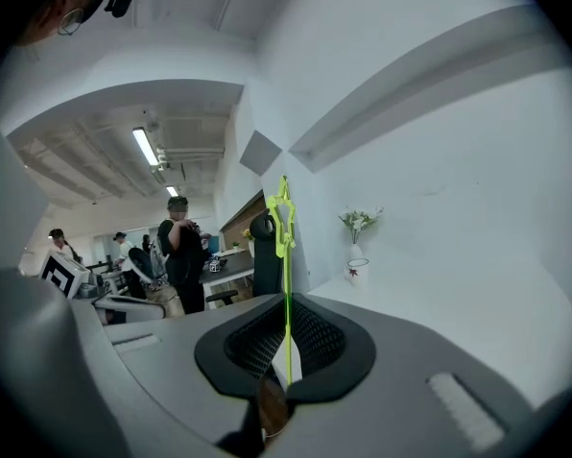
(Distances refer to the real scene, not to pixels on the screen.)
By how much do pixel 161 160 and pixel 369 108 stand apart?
3.428 metres

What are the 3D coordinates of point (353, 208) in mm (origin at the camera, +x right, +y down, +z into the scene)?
(339, -100, 680)

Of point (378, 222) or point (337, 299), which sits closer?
point (337, 299)

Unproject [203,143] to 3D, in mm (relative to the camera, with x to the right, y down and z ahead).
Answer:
(-1765, -1813, 2576)

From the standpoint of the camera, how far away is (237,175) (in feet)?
6.478

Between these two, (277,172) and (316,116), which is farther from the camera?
(277,172)

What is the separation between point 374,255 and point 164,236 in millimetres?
1525

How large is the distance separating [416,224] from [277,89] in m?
1.126

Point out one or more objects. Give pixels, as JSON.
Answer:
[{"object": "green star stick", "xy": [287, 269]}]

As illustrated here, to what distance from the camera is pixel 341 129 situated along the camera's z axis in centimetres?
63.0

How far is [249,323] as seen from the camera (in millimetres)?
64

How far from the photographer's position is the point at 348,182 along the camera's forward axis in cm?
67.4

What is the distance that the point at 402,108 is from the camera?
36.2 cm

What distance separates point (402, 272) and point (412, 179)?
0.383m

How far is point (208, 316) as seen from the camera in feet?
0.211

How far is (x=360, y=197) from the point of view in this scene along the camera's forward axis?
0.635 metres

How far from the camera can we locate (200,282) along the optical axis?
1.047 meters

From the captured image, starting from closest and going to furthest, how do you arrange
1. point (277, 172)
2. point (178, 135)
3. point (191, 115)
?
point (277, 172), point (191, 115), point (178, 135)
